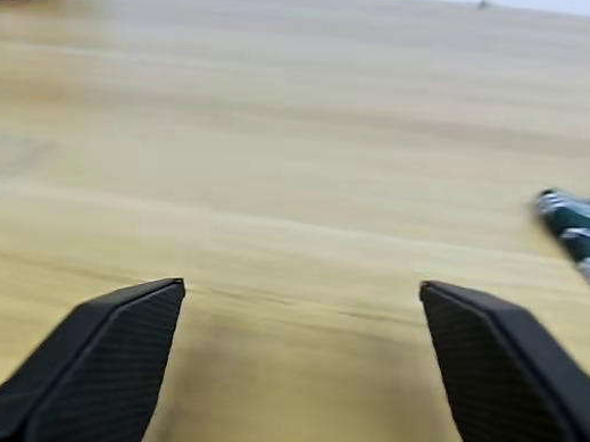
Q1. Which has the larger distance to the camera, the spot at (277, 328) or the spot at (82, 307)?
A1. The farther one is the spot at (277, 328).

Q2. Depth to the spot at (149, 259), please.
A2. Around 148 millimeters.

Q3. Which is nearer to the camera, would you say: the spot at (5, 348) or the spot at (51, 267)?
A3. The closer one is the spot at (5, 348).

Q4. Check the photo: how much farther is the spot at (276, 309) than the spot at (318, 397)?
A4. Estimated 26 millimeters.

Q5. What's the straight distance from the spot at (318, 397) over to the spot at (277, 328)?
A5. Approximately 29 millimeters.

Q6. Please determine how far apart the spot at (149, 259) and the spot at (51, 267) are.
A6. approx 38 millimeters

